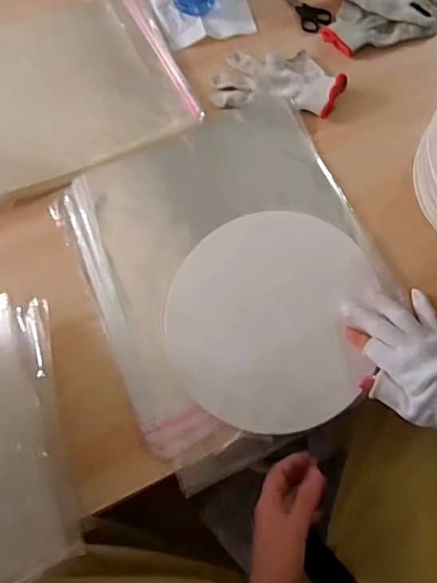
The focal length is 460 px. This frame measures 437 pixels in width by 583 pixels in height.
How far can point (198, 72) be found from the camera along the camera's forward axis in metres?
0.632

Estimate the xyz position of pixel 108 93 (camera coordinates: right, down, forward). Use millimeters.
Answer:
(-174, -314, 705)

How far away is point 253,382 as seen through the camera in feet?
1.696

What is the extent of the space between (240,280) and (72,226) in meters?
0.225

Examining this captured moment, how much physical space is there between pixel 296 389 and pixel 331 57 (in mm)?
463

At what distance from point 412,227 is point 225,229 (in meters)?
0.229

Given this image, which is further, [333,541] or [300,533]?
[333,541]

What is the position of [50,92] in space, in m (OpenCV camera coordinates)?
(-0.260, -0.311, 0.706)

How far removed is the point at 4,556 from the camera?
0.414m

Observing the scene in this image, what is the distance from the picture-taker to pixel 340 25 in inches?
24.22

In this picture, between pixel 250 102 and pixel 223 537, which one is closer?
pixel 250 102

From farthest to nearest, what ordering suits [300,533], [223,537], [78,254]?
[223,537]
[78,254]
[300,533]

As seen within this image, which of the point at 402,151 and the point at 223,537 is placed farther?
the point at 223,537

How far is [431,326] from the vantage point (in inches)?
18.89

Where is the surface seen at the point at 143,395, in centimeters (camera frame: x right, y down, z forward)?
(-7.3, 10.1, 52.4)

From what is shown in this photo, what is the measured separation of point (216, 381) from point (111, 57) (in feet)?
1.773

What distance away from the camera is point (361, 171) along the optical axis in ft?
1.782

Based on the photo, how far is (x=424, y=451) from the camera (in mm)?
521

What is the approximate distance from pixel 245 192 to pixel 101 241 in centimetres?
18.4

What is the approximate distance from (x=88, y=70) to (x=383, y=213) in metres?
0.521

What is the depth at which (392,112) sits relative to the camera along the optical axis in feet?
1.814

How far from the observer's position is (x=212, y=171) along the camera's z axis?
58.5 centimetres

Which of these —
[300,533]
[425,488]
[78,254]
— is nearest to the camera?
[300,533]
